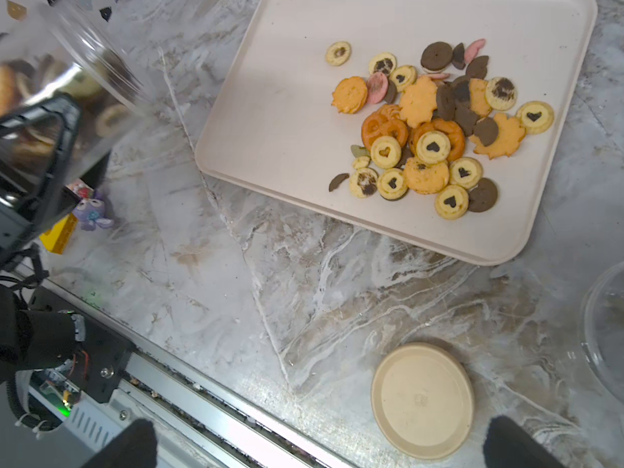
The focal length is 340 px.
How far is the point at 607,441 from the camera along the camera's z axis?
9.18 inches

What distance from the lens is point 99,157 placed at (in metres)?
0.255

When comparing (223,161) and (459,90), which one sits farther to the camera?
(223,161)

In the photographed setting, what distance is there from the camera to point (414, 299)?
30.7cm

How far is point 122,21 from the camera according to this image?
59.4cm

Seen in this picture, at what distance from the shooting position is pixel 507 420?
8.6 centimetres

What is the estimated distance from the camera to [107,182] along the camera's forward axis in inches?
19.73

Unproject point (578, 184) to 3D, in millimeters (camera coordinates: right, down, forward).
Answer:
(226, -39, 282)

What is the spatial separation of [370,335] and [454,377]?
0.079 m

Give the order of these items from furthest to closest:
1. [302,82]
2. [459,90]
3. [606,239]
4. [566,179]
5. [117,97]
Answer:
[302,82], [459,90], [566,179], [606,239], [117,97]

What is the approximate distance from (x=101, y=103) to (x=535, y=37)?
38.0 centimetres

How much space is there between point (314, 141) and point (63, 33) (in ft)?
0.753

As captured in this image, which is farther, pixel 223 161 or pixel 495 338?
pixel 223 161

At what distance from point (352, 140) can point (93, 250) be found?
1.243 feet

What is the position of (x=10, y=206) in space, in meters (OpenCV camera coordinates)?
(-0.202, -0.017, 0.235)

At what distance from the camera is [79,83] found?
0.226 m

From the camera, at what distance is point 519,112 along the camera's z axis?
1.012 ft

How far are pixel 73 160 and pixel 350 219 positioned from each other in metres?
0.232

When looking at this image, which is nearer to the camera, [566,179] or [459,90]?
[566,179]

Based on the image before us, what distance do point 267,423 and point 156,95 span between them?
44.5 cm

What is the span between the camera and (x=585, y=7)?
0.311 metres

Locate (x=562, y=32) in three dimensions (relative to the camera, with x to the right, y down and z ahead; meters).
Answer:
(0.237, -0.177, 0.317)

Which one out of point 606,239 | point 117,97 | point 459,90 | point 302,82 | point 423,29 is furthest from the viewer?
point 302,82
